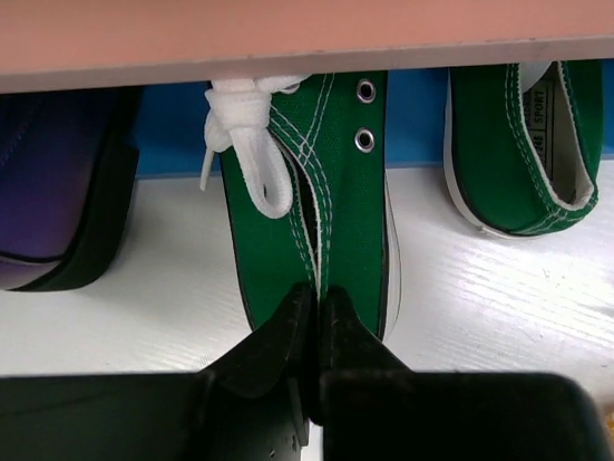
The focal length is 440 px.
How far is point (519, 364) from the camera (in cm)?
22.9
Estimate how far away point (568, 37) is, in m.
0.095
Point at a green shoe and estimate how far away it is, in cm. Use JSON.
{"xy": [525, 122], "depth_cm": 16.2}
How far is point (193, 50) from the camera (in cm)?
9.9
